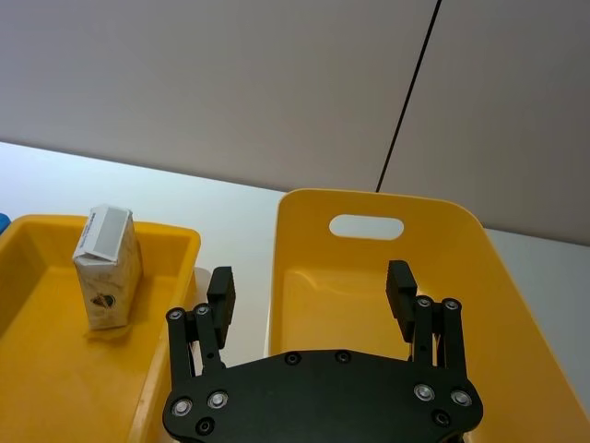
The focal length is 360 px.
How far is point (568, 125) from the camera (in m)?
0.44
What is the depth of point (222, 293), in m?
0.16
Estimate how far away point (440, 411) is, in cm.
10.0
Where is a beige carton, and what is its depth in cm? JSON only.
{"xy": [110, 268], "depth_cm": 28.6}
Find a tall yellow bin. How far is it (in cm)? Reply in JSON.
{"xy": [369, 198], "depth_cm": 37.1}
